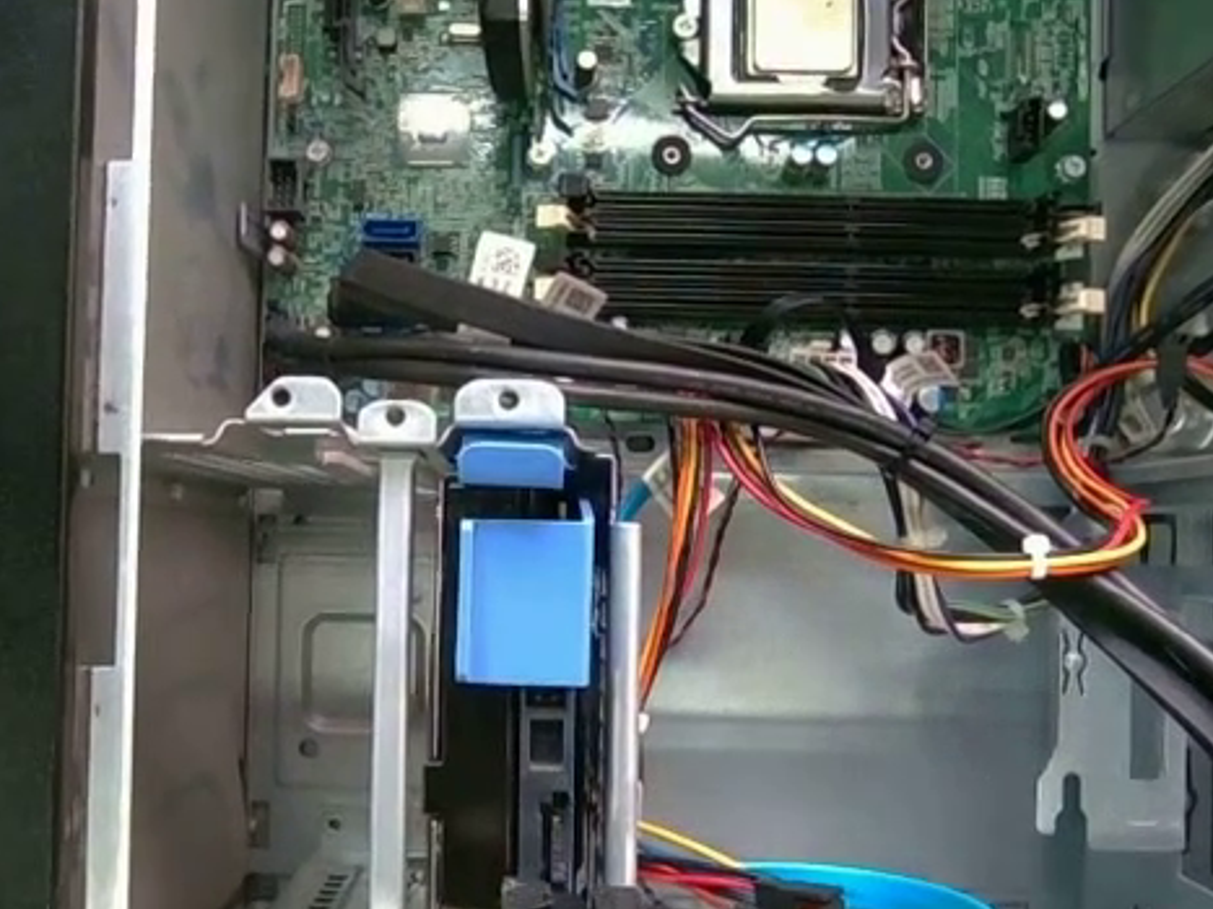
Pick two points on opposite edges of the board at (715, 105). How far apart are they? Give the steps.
Real span ≈ 24.3 cm
Edge pixels: (274, 105), (1092, 105)
Apparent span = 1092 - 274 = 818 px
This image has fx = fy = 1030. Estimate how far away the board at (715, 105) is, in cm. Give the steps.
Distance = focal length * real span / apparent span = 1030 * 24.3 / 818 = 30.6 cm
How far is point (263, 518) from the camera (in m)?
0.315
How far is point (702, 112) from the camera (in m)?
0.302
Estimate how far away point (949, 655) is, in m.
0.314
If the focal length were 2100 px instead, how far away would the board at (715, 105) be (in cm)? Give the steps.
Distance = focal length * real span / apparent span = 2100 * 24.3 / 818 = 62.4 cm
